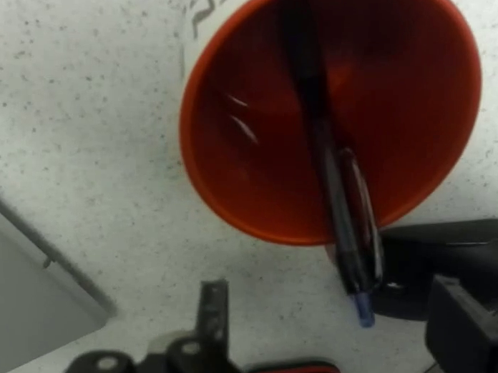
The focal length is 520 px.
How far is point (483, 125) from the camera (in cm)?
25.3
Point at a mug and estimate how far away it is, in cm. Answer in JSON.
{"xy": [400, 49], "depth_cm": 17.3}
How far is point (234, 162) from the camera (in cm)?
18.2
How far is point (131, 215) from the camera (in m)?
0.270
